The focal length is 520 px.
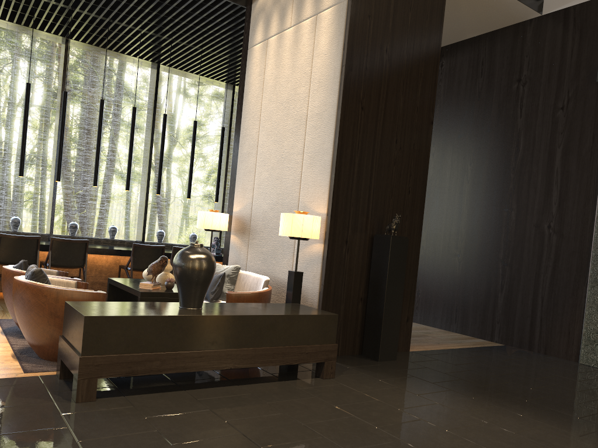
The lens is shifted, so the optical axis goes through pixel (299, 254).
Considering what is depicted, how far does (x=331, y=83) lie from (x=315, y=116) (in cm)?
36

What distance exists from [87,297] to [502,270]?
5096 millimetres

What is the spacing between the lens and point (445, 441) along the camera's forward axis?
3000 millimetres

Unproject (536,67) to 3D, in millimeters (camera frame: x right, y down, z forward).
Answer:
(2982, -2354, 6493)

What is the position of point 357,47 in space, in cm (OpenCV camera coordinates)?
(54, -194, 484)

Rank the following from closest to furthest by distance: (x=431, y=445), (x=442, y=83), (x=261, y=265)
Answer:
(x=431, y=445)
(x=261, y=265)
(x=442, y=83)

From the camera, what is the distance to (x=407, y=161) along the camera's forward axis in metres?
5.33

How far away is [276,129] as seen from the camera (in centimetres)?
574

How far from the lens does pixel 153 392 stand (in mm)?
3364

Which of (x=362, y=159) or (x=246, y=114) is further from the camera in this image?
(x=246, y=114)

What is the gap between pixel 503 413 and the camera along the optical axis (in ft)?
12.0

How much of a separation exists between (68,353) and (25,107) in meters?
5.01

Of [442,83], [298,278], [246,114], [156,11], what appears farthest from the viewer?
[442,83]

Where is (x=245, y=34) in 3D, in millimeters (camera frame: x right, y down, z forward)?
(-668, -2752, 6462)

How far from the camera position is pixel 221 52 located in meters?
8.26

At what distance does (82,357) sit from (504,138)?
587 cm

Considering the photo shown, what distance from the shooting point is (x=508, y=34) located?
22.5ft

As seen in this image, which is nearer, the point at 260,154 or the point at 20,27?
the point at 260,154

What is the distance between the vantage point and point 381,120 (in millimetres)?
5082

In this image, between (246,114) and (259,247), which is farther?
(246,114)

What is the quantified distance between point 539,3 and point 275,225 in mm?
4353

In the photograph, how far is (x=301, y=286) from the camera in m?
4.78

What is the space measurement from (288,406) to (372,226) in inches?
91.4
